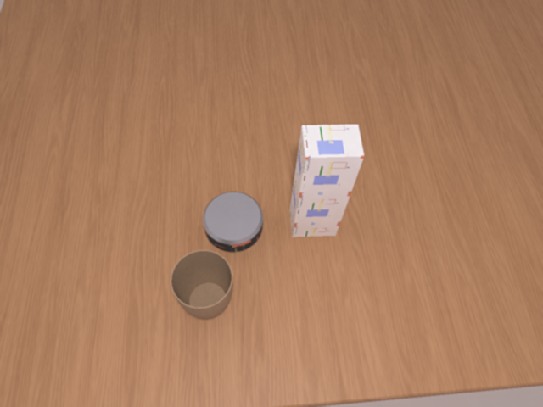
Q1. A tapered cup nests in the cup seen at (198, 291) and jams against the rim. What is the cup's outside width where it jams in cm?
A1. 7.0

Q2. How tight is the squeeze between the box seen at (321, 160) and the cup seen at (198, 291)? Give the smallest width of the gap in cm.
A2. 11.5

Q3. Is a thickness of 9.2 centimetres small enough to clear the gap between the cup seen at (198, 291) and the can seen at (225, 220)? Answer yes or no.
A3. no

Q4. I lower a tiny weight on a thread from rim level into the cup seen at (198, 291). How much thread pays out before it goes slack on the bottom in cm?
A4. 8.2

